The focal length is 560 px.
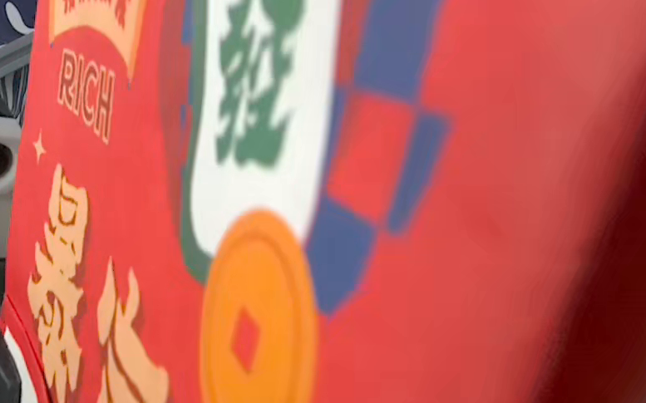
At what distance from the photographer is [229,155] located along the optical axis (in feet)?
0.243

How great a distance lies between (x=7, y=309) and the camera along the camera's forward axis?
214 millimetres

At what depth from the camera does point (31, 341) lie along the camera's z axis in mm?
182

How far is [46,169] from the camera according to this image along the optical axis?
0.166 meters

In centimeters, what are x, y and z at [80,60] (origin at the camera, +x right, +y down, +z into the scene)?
(-6.9, -3.9, 15.0)

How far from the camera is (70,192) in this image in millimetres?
145

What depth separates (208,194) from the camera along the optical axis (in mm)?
79

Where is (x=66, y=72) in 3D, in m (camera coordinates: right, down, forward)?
(-0.079, -0.038, 0.161)

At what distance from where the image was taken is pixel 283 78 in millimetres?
65

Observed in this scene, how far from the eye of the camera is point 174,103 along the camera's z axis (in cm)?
9.0

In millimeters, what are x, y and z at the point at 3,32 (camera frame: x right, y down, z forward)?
(-388, -200, 610)

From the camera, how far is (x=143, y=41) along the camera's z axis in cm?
10.5
